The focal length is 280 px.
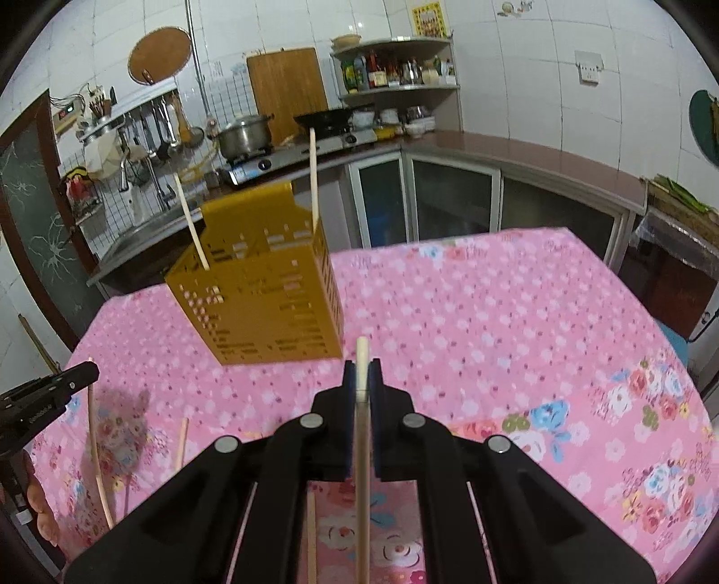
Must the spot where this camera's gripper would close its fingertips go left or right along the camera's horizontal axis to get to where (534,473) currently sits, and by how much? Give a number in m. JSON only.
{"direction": "right", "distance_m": 0.041}

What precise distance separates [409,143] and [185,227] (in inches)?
42.41

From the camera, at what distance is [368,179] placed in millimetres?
1221

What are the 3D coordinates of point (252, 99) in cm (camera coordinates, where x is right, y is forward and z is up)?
(-60.7, 118.3, 110.1)

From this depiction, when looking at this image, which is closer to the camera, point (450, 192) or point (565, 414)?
point (565, 414)

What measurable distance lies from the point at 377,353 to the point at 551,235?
1.251 feet

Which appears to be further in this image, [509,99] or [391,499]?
[509,99]

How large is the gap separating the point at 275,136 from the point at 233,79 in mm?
455

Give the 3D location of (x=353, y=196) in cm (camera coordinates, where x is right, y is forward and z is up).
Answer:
(-3.1, 121.9, 45.4)

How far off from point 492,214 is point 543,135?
67.0cm

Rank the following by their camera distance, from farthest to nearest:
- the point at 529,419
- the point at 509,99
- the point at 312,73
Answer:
the point at 312,73
the point at 509,99
the point at 529,419

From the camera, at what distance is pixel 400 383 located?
24.9 centimetres

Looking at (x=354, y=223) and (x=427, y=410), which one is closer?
(x=427, y=410)

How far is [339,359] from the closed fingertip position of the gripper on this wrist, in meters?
0.159

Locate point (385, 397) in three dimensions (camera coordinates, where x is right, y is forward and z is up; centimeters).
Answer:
(0.8, 9.0, -3.5)

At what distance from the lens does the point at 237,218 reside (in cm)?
26.2

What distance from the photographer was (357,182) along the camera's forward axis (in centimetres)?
118.9

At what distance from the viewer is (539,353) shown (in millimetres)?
241

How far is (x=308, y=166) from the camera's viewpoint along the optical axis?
1039 millimetres

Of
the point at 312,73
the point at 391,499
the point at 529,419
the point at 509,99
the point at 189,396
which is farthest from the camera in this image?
the point at 312,73

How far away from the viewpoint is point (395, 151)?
3.971 feet

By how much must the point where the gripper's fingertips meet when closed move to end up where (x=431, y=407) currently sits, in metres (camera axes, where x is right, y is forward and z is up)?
(0.061, 0.094, -0.062)

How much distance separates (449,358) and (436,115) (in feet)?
6.000

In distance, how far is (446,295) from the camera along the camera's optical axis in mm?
332

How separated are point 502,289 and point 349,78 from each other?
5.635 ft

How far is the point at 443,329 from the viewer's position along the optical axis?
0.290m

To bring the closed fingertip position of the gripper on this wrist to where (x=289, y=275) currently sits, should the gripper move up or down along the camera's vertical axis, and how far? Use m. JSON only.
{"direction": "up", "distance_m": 0.053}
